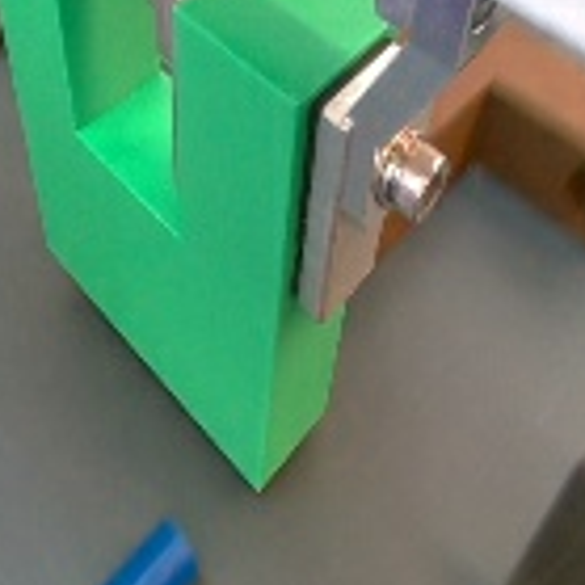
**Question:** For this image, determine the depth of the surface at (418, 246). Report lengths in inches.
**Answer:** about 9.8 in

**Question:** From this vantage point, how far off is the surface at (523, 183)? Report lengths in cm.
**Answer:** about 25.9 cm

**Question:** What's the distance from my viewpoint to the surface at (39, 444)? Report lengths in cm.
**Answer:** about 19.5 cm

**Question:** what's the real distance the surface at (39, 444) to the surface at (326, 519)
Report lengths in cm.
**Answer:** about 8.8 cm

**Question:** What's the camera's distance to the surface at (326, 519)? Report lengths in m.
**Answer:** about 0.188 m

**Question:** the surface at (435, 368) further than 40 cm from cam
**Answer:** no

